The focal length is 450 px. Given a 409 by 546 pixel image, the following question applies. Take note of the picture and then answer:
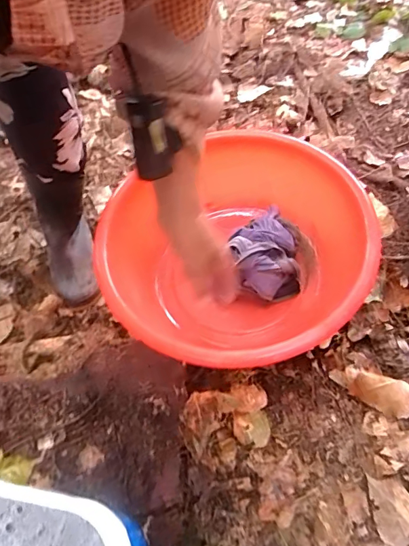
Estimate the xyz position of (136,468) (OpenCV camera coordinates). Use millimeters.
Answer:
(-105, 305, 730)

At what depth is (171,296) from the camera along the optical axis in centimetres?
88.1

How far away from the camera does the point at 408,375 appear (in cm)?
77.6

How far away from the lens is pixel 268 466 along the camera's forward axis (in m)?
0.72

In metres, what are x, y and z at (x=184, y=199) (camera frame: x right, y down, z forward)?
(-0.021, -0.079, 0.475)

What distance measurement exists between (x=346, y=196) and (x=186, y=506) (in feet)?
1.89

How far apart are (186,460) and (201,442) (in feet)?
0.12

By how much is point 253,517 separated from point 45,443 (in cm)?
34.5

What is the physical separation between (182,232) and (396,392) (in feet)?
1.59

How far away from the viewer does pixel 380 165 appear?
3.349ft

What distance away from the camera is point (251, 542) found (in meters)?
0.68

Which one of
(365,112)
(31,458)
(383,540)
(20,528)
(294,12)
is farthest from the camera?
(294,12)

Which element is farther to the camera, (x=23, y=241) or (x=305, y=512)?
(x=23, y=241)

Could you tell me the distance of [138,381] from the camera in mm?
784

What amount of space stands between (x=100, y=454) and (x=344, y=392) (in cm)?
41.6

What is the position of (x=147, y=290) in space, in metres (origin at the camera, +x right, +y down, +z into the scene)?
(-0.106, 0.032, 0.856)

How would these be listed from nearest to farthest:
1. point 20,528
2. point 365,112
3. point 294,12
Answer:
point 20,528
point 365,112
point 294,12

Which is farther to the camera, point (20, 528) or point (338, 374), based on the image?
point (338, 374)

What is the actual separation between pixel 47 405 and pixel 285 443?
39.8 cm

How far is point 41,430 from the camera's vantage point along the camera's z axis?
76.0cm

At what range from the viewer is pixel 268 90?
1196 millimetres

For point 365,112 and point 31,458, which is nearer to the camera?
point 31,458

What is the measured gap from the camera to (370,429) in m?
0.73
